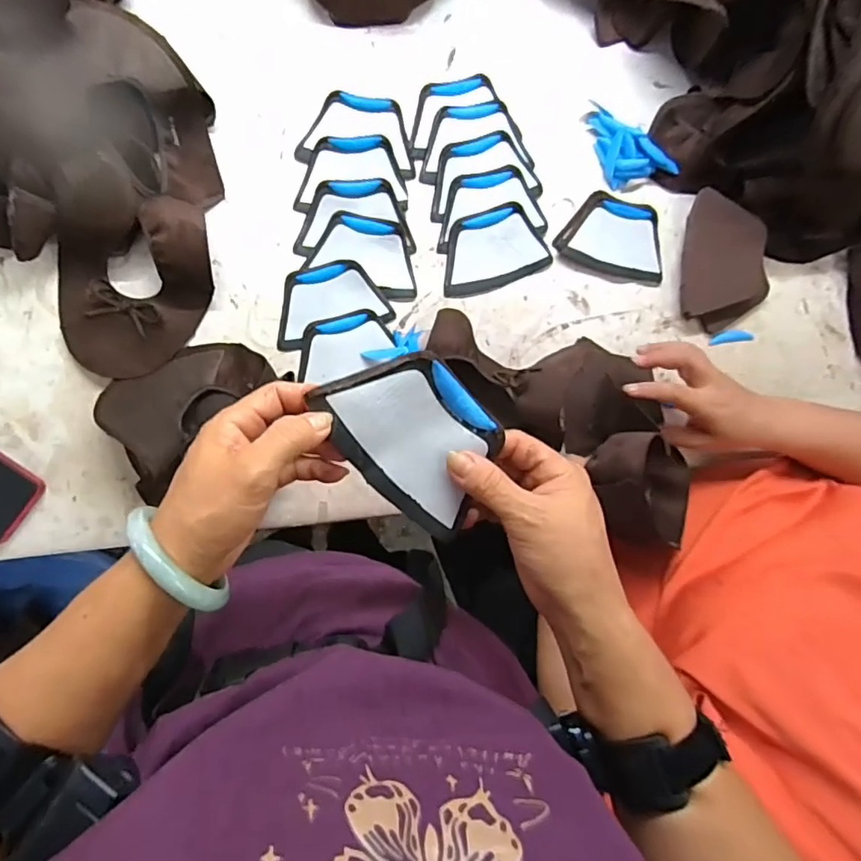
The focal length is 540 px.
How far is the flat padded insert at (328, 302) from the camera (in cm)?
55.6
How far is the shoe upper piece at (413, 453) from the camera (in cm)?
31.9
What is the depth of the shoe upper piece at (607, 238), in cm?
58.7
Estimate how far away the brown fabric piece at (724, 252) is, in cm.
58.9
